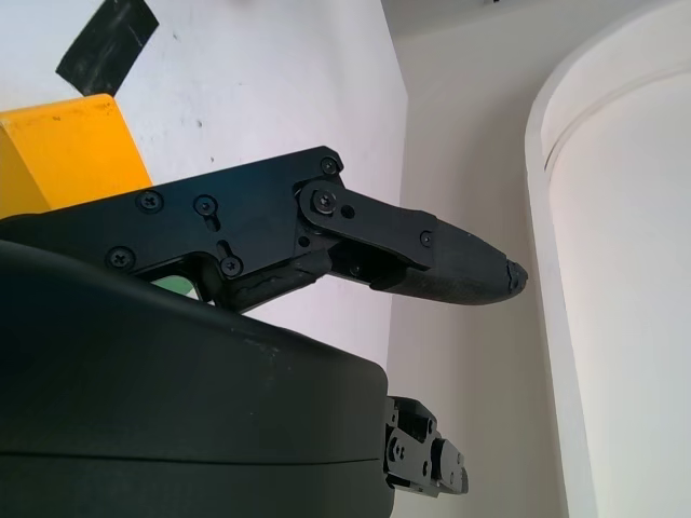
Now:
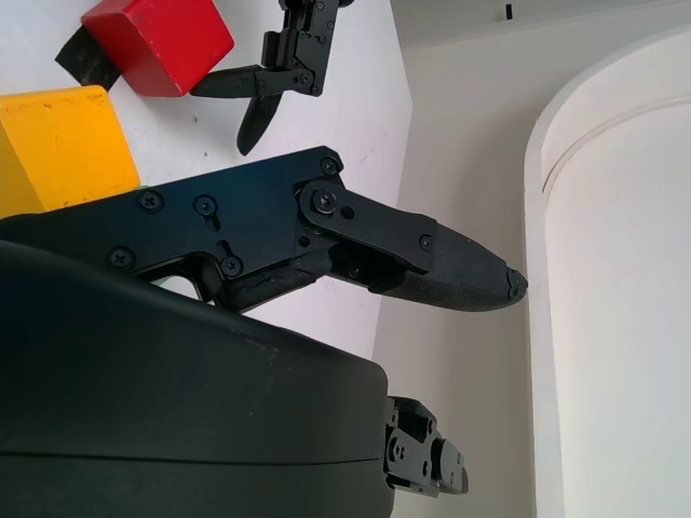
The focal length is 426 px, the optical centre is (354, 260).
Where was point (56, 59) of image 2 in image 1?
[57, 71]
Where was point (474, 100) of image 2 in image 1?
[468, 87]
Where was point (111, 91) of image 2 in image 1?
[116, 97]
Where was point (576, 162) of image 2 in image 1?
[575, 141]
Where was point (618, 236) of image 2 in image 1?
[625, 212]
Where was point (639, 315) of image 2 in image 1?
[653, 290]
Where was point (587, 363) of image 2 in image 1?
[605, 342]
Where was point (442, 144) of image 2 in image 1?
[439, 133]
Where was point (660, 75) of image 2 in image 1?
[654, 46]
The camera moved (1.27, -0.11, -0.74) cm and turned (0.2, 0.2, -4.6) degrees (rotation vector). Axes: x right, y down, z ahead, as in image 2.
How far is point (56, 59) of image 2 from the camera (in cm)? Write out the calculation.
Same point in image 1: (57, 71)
Lens distortion: small
With the camera's turn undone = (57, 71) rotated by (-0.2, -0.2, 4.6) degrees = (71, 49)
Shift in x = 71 - 56 = 15 px
Pixels from centre = 71 - 354 = -283 px
Depth = (focal length * move right - pixels from centre * move ahead) / shift = (426 * 1.27 - (-283) * (-0.74)) / 15 = (541.02 - 209.42) / 15 = 331.6 / 15 = 22.1 cm
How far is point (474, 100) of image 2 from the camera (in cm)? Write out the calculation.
Same point in image 1: (468, 87)
Lens distortion: small
With the camera's turn undone = (468, 87) rotated by (-0.2, -0.2, 4.6) degrees = (480, 99)
Shift in x = 480 - 474 = 6 px, too small to triangulate
Depth ~ 116.1 cm
